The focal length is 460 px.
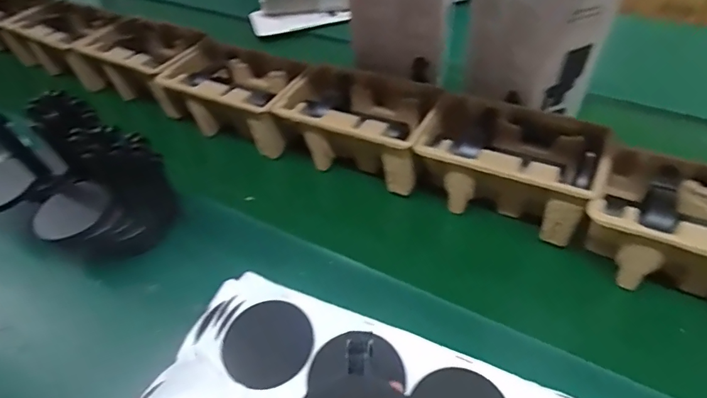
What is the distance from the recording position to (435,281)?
2.437ft

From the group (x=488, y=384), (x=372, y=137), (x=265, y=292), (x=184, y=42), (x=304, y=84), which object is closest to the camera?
(x=488, y=384)

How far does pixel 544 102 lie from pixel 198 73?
568 millimetres

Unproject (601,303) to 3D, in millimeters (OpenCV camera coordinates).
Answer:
(340, 143, 632)

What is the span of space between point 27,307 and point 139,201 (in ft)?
0.73

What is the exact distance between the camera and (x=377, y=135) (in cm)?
61.0

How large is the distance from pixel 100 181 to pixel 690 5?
1.78 meters

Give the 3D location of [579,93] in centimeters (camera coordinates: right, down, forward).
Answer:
(34.6, -16.2, 70.7)

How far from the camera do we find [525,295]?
69.3 cm

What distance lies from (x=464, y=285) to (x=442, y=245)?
0.254 feet

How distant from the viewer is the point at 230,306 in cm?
51.6

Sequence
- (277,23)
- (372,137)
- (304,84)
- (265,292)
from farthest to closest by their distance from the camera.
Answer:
1. (277,23)
2. (304,84)
3. (372,137)
4. (265,292)

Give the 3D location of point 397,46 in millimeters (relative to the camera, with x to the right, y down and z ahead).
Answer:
(72, -252, 761)

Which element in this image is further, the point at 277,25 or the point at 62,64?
the point at 277,25

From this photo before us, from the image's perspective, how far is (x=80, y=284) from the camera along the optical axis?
630 millimetres

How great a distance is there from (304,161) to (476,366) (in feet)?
1.36

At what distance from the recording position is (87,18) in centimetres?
95.2

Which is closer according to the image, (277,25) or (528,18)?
(528,18)

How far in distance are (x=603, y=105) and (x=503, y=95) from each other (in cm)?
33.1

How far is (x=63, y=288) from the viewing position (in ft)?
2.11

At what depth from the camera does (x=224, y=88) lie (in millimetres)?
713

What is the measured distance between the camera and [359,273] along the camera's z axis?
1.943 feet

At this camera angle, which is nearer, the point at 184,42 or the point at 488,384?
the point at 488,384
